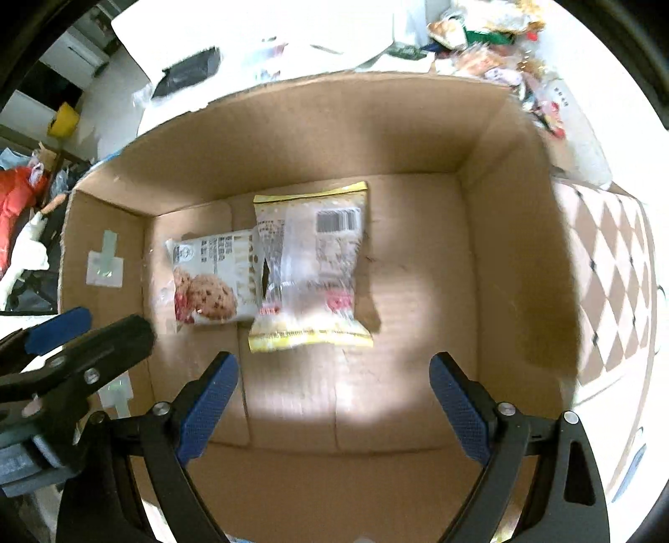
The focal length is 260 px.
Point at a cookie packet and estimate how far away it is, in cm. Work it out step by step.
Pixel: (310, 234)
Edge pixels: (305, 194), (310, 343)
Apparent size = sqrt((310 - 305)**2 + (343 - 194)**2) = 149 px
True size ~ 10.2 cm
Depth = focal length * true size / apparent size = 260 * 10.2 / 149 = 17.8 cm
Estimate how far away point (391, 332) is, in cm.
17.3
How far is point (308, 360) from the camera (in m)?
0.181
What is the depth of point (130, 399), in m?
0.181
